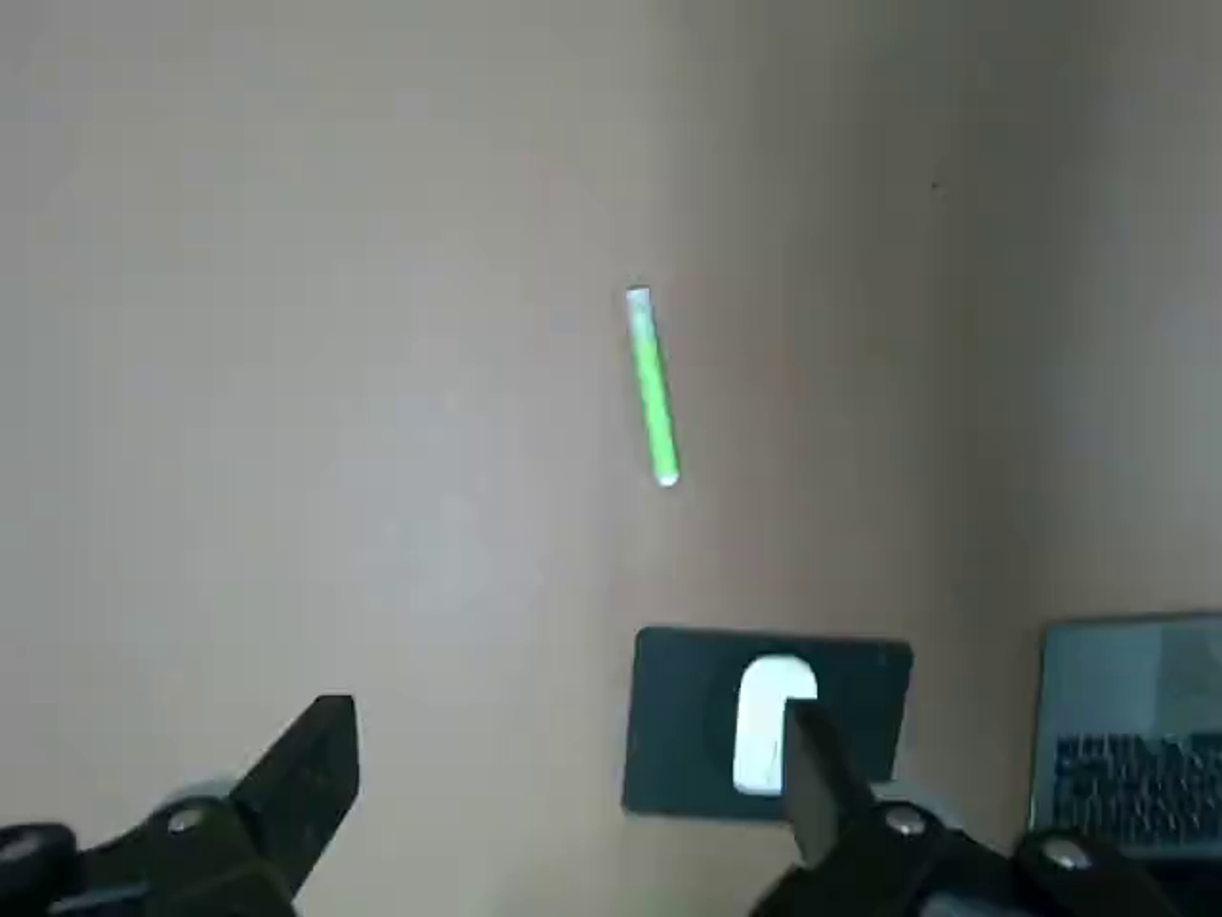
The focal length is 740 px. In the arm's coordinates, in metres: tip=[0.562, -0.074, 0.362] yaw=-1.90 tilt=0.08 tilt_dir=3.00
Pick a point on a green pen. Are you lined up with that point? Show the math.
Green pen: at (655, 386)
Spot straight below the gripper: (603, 435)
Offset right in the picture ~ 0.035 m
Offset up in the picture ~ 0.033 m
Picture right, in the arm's axes = (cos(yaw), sin(yaw)) = (cos(-1.90), sin(-1.90)) = (-0.323, -0.946)
Picture up, in the arm's axes = (-sin(yaw), cos(yaw)) = (0.946, -0.323)
Move = offset right * picture right + offset up * picture up = 0.035 * (-0.323, -0.946) + 0.033 * (0.946, -0.323) = (0.020, -0.044) m
Target = tip + move = (0.562, -0.074) + (0.020, -0.044) = (0.582, -0.118) m
Length of the move = sqrt(0.020**2 + (-0.044)**2) = 0.048 m
Lined up (within 0.02 m)? 0.048 >= 0.02, so no
